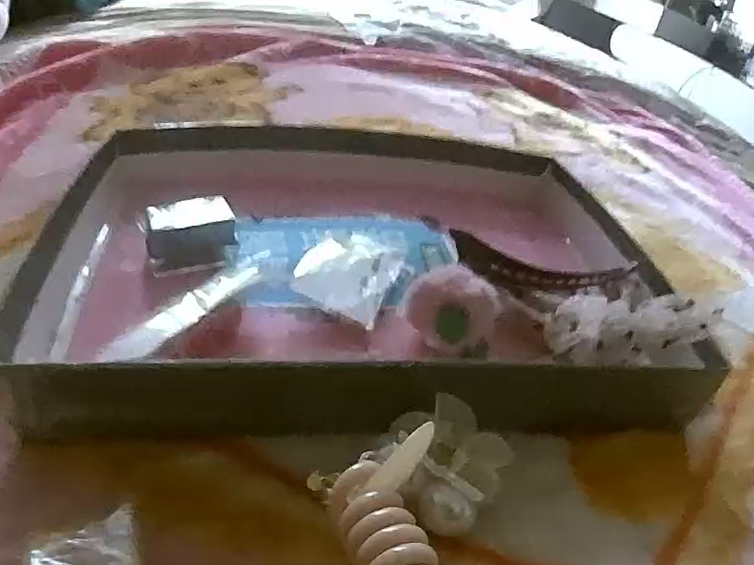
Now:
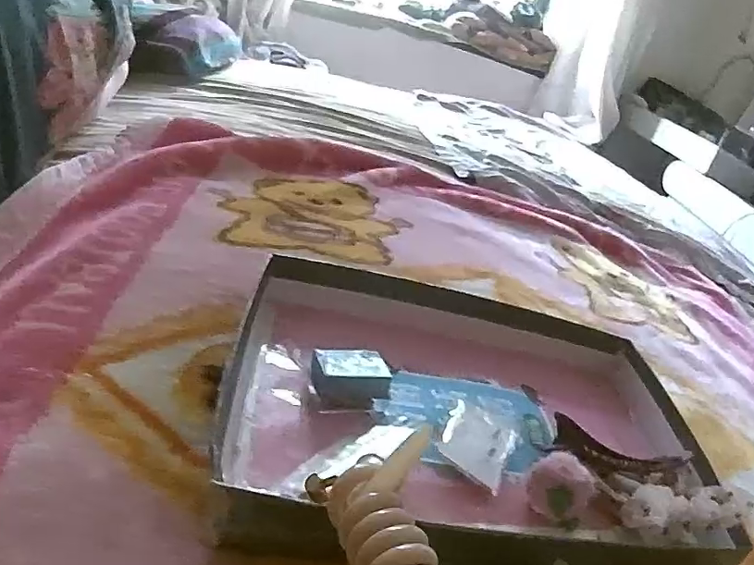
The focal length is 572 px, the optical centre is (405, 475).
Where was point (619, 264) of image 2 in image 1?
[552, 105]
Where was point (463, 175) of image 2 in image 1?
[371, 43]
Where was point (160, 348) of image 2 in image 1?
[2, 254]
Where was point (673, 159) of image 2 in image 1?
[617, 24]
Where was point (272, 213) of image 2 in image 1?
[145, 104]
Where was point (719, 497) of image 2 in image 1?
[675, 306]
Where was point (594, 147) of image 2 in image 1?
[534, 20]
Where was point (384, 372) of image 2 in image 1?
[227, 216]
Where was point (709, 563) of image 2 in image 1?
[673, 391]
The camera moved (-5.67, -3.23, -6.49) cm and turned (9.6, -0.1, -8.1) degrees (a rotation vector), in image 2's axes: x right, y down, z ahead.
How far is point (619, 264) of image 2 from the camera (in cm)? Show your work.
Same point in image 1: (552, 105)
Lens distortion: too large to triangulate
Estimated depth ≈ 73.0 cm
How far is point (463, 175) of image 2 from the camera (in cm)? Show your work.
Same point in image 1: (371, 43)
Lens distortion: too large to triangulate
Estimated depth ≈ 80.7 cm
